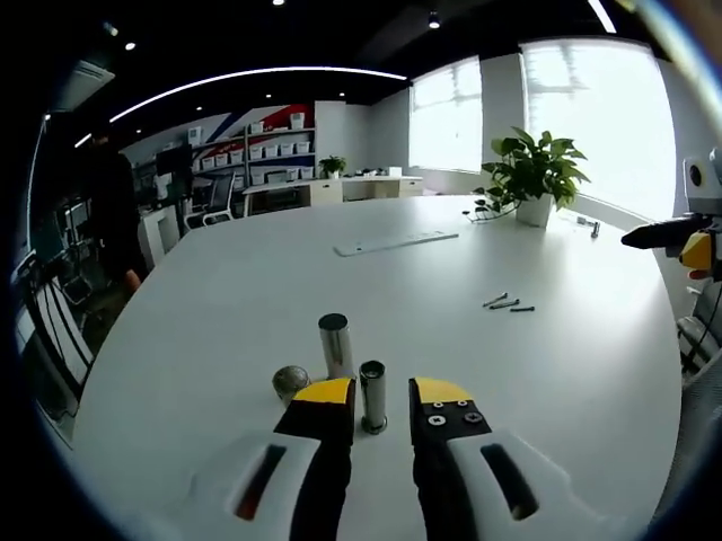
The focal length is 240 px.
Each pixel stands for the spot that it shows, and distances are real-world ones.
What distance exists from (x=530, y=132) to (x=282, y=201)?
3785 millimetres

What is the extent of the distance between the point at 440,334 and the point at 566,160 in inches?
31.75

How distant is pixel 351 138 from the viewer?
4985 millimetres

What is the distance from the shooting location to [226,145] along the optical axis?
396.4 centimetres

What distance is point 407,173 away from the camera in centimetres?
432.3

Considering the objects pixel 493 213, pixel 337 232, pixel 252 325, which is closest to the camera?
pixel 252 325

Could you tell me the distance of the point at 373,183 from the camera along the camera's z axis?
379.1 cm

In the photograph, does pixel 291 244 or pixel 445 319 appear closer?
pixel 445 319

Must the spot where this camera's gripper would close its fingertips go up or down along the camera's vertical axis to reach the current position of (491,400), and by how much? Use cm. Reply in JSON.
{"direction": "down", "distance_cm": 4.2}

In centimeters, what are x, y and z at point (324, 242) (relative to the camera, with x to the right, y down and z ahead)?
(-11.4, -6.9, 50.2)

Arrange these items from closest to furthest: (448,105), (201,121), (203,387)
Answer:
1. (203,387)
2. (448,105)
3. (201,121)

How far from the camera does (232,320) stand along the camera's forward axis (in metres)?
0.246

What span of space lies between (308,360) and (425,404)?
0.144 metres

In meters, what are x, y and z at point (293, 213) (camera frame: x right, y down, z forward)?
(-0.306, -0.225, 0.820)

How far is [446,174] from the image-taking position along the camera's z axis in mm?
3427

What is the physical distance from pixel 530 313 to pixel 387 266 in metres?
0.231

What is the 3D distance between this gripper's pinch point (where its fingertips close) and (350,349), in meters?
0.049

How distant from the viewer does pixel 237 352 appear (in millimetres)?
201

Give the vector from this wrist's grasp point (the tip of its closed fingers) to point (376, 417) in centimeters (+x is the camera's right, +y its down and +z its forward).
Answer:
(-0.4, 3.2, 1.7)

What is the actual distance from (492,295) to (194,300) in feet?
1.419

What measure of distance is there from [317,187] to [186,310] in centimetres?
274.9

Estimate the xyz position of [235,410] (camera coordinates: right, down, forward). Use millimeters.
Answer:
(-112, 107, 140)

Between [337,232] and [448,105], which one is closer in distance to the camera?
[337,232]

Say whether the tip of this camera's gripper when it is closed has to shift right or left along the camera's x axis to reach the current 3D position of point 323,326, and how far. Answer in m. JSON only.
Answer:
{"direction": "left", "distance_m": 0.038}

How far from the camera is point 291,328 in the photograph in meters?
0.241

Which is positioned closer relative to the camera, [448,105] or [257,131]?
[448,105]

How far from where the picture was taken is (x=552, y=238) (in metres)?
0.590
